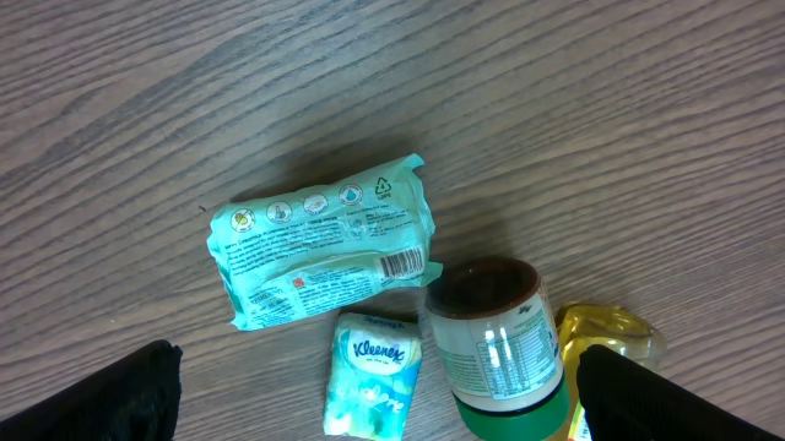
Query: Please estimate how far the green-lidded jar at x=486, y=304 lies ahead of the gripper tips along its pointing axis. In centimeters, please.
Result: 9.4 cm.
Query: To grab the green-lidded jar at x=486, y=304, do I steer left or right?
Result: Right.
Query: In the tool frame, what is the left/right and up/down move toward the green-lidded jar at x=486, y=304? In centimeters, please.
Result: Right 4.9 cm; down 5.2 cm.
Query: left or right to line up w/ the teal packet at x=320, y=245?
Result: Left.
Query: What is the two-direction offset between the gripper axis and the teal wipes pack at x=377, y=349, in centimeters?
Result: Left 0.8 cm; down 9.4 cm.
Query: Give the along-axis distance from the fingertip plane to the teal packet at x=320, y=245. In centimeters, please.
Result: 11.9 cm.
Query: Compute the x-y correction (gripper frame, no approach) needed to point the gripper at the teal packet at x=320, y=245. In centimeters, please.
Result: Left 3.8 cm; down 3.2 cm.
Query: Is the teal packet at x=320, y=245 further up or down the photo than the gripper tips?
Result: Up.
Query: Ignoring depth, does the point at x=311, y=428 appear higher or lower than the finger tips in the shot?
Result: Lower.
